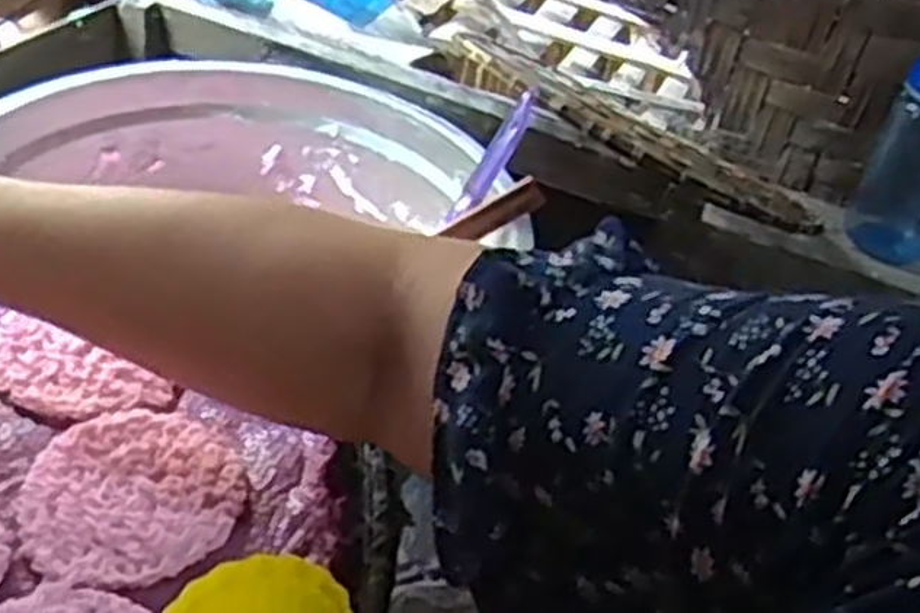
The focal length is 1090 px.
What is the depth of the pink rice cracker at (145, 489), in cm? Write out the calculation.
Endpoints: (16, 499), (247, 499)
Physical size ≈ 8.9 cm
Apparent size = 247 − 16 = 231 px
Distance from the camera = focal length × physical size ÷ apparent size = 1090 × 8.9 ÷ 231 = 42.0 cm
